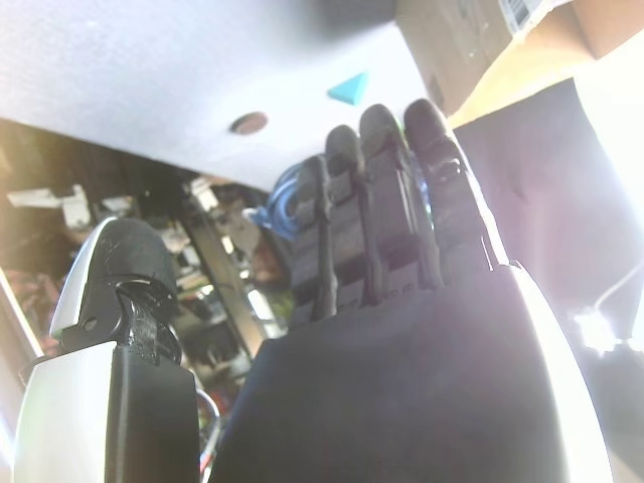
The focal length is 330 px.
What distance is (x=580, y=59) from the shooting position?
1.042 ft

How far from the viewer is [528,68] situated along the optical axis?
317mm

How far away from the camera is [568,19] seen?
12.44 inches
